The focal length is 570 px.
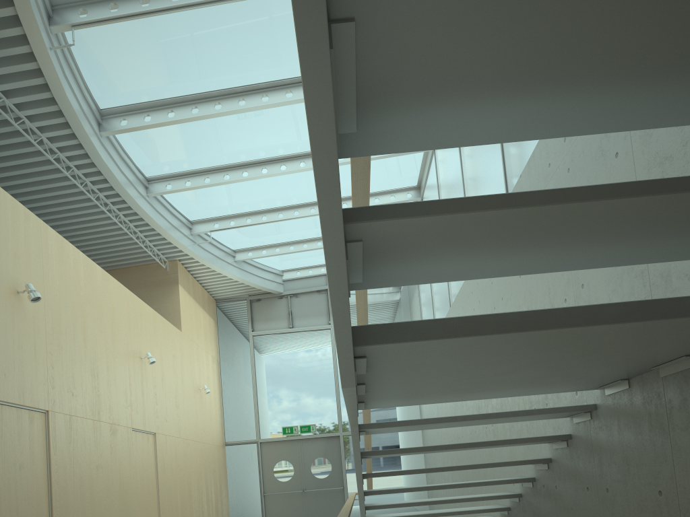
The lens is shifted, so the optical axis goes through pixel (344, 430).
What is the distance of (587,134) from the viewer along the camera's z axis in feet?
4.34

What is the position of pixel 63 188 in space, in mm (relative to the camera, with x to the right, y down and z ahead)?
(-3899, -3351, 7933)

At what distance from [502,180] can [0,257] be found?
475cm

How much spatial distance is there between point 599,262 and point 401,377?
3.12 ft

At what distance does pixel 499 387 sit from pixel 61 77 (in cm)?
575

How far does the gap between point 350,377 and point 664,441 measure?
6.11 ft

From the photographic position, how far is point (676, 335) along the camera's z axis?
2.07m

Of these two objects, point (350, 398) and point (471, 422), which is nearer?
point (350, 398)

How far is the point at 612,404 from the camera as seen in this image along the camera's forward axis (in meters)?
3.40

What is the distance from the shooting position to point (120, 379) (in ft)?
25.7

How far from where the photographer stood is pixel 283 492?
13521mm

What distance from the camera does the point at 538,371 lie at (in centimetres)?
265

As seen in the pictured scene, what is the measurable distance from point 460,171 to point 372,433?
468 cm

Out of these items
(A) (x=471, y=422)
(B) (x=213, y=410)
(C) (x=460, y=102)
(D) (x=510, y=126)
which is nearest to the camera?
(C) (x=460, y=102)

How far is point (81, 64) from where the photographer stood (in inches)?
249

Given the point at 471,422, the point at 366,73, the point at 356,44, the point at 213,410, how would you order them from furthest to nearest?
the point at 213,410, the point at 471,422, the point at 366,73, the point at 356,44

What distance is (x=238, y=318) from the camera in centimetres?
1396

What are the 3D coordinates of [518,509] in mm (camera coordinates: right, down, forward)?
(1717, 795, 5665)

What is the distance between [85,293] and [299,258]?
23.0ft

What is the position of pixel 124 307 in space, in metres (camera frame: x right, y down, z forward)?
(-3.16, -1.75, 8.20)

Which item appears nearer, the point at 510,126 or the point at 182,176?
the point at 510,126

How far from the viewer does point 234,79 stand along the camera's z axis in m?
6.94

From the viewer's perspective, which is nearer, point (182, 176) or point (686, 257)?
point (686, 257)
